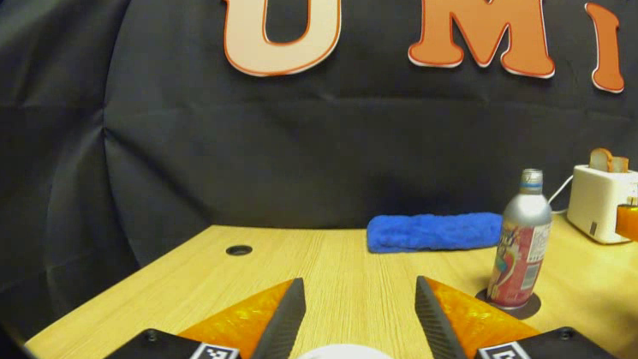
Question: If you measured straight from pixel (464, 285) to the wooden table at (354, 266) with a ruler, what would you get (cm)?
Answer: around 19.7 cm

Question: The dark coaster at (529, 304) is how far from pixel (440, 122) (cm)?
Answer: around 43.8 cm

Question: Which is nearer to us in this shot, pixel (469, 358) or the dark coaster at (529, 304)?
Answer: pixel (469, 358)

